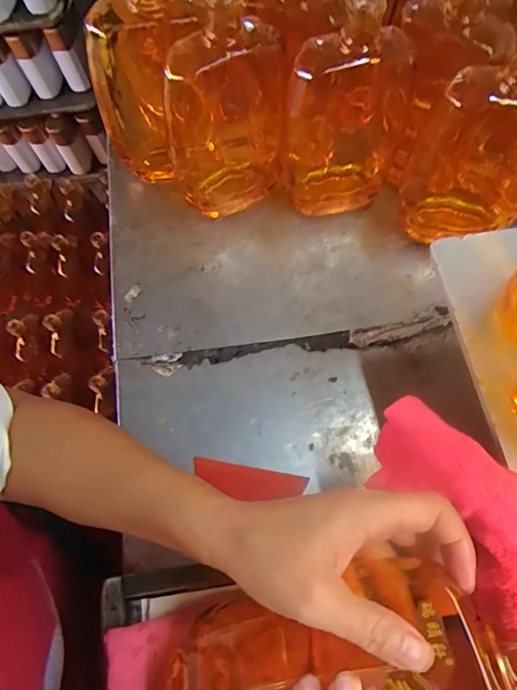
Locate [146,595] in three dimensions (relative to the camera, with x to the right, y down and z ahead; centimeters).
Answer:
(-7.4, 16.5, 29.9)

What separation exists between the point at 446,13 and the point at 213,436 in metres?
0.378

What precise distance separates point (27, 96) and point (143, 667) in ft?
3.968

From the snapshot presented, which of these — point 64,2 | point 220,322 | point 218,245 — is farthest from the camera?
point 64,2

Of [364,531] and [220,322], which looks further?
[220,322]

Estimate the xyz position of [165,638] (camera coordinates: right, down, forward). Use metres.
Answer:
(-0.056, 0.177, 0.273)

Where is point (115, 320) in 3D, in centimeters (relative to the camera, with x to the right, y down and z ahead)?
(-13.3, -2.2, 43.5)

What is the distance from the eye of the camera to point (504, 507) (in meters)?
0.216

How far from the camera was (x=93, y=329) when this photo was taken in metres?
0.844

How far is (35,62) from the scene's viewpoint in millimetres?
1022

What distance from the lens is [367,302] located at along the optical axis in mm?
443

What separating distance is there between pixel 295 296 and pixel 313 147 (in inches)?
6.74

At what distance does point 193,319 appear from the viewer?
16.99 inches

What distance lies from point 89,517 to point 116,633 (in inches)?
2.79

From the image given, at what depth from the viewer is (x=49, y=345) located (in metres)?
0.862

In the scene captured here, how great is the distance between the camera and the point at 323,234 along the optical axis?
48.2 cm

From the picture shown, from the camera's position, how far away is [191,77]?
362 mm

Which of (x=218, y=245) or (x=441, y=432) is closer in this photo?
(x=441, y=432)

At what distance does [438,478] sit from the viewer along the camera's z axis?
24.4 cm

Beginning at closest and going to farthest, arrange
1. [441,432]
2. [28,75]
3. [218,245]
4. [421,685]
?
1. [421,685]
2. [441,432]
3. [218,245]
4. [28,75]

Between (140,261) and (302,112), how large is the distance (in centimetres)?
21.9

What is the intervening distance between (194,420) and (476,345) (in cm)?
22.6

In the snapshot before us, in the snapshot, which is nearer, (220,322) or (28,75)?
(220,322)
